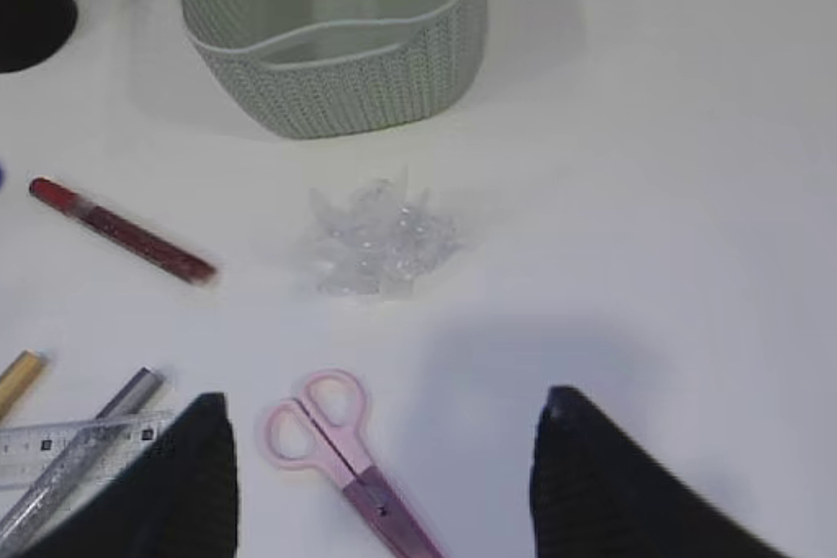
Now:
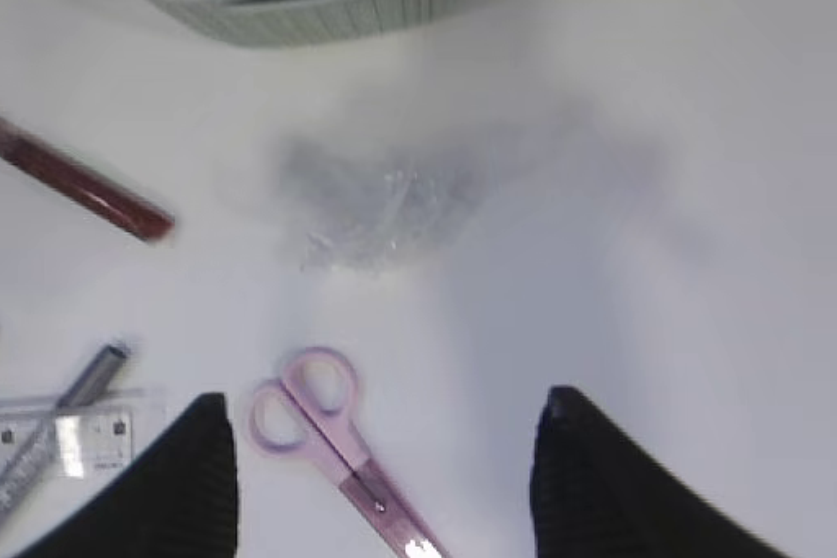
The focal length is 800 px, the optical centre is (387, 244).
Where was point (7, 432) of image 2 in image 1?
[46, 441]
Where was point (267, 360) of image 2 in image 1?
[287, 383]
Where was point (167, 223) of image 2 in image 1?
[211, 269]
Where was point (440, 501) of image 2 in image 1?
[440, 506]
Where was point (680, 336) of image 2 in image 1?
[661, 349]
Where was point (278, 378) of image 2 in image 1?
[295, 397]
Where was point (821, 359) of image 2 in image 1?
[796, 365]
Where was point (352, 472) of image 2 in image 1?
[356, 477]
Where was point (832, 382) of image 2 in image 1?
[810, 386]
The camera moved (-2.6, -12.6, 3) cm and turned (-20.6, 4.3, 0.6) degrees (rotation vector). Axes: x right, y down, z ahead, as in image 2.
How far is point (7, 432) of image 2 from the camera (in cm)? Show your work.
Match in image 1: (46, 441)
Lens distortion: small
With the camera's turn undone = (46, 441) rotated by (20.6, -4.3, -0.6) degrees = (-18, 155)
Parallax in y = 155 - 432 = -277 px
Pixels from centre = 155 - 244 = -89 px
Depth = (focal length * move down - pixels from centre * move ahead) / parallax = (800 * (-12.6) - (-89) * 3) / (-277) = (-10080 - (-267)) / (-277) = -9813 / (-277) = 35.4 cm
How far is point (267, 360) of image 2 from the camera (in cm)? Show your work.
Match in image 1: (287, 383)
Lens distortion: small
With the camera's turn undone = (287, 383) rotated by (20.6, -4.3, -0.6) degrees = (224, 93)
Parallax in y = 93 - 360 = -267 px
Pixels from centre = 93 - 244 = -151 px
Depth = (focal length * move down - pixels from centre * move ahead) / parallax = (800 * (-12.6) - (-151) * 3) / (-267) = (-10080 - (-453)) / (-267) = -9627 / (-267) = 36.1 cm
